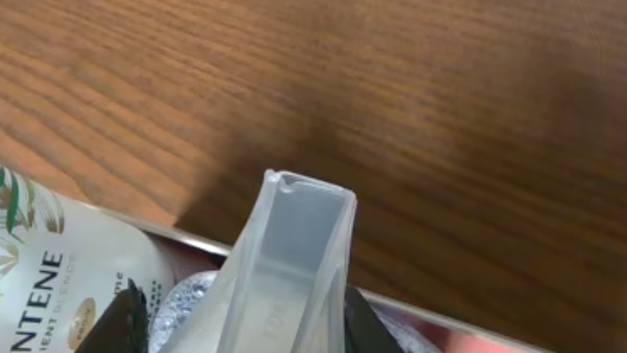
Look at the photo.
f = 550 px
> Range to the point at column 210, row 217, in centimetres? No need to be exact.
It's about 27 cm away.
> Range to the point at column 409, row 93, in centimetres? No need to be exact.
It's about 26 cm away.
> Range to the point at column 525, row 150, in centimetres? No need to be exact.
It's about 25 cm away.
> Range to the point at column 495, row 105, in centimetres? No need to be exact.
It's about 26 cm away.
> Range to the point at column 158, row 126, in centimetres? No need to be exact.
It's about 28 cm away.
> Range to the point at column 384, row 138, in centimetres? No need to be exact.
It's about 26 cm away.
